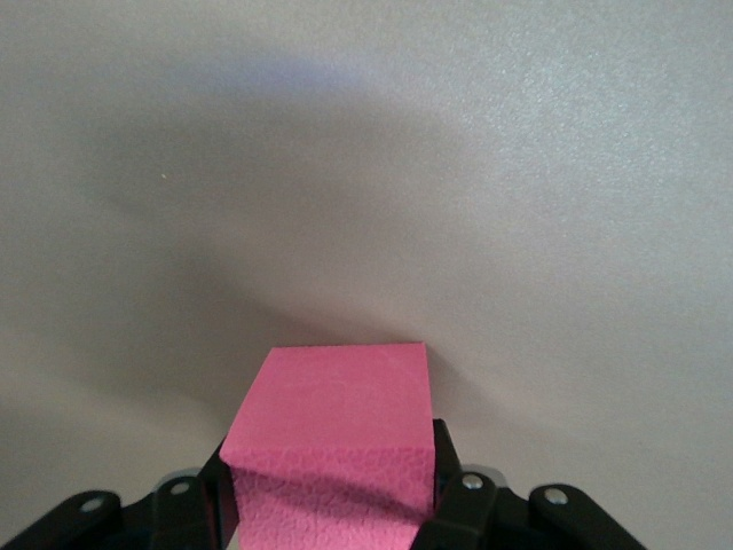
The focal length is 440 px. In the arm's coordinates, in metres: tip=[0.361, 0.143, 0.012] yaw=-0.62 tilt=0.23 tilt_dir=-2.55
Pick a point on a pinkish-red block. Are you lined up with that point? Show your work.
Pinkish-red block: at (329, 452)
Spot straight below the gripper: (340, 438)
Gap right in the picture ≈ 0.003 m
Gap up in the picture ≈ 0.028 m, after correcting for the viewing angle (in raw pixels, the point is below the landing spot)
Picture right, in the arm's axes = (cos(yaw), sin(yaw)) = (cos(-0.62), sin(-0.62)) = (0.814, -0.581)
Picture up, in the arm's axes = (-sin(yaw), cos(yaw)) = (0.581, 0.814)
Move = gap right * picture right + gap up * picture up = 0.003 * (0.814, -0.581) + 0.028 * (0.581, 0.814) = (0.019, 0.021) m
Goal = tip + move = (0.361, 0.143) + (0.019, 0.021) = (0.380, 0.164) m
Distance to move = sqrt(0.019^2 + 0.021^2) = 0.028 m
Lined up (within 0.02 m)? 0.028 >= 0.02, so no
